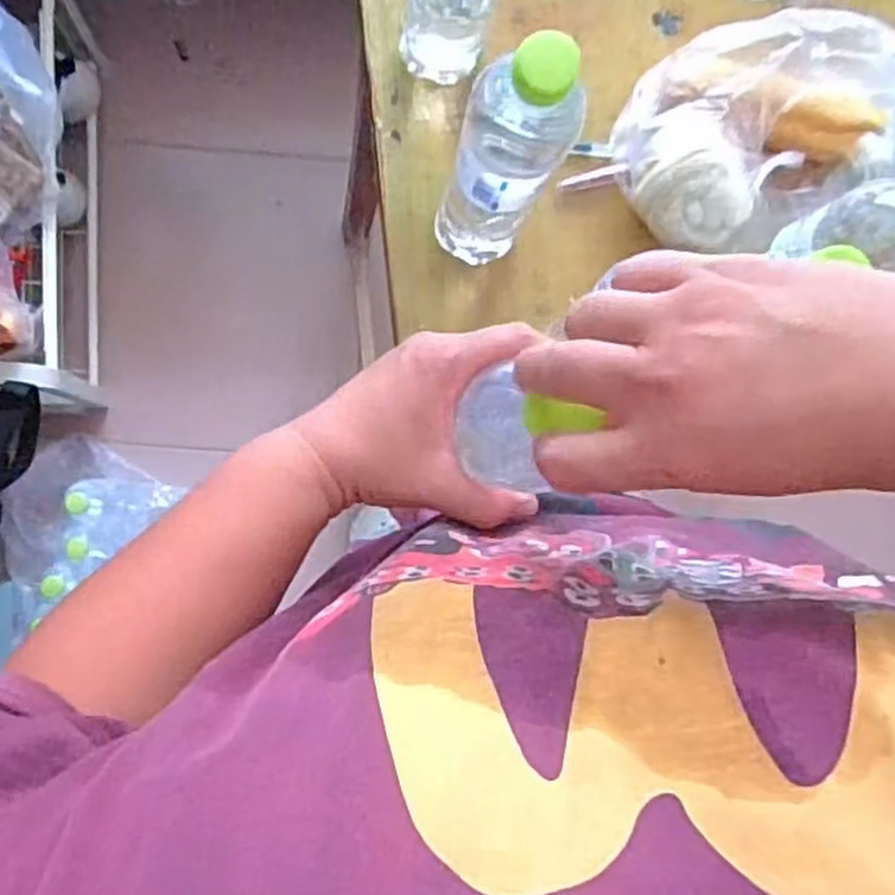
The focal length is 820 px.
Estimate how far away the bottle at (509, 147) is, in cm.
50.1
